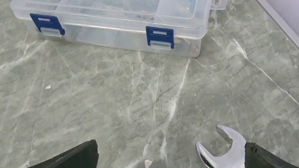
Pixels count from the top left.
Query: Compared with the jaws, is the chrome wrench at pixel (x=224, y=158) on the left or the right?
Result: right
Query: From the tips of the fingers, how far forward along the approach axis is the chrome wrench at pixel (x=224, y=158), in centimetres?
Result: 2.9 centimetres
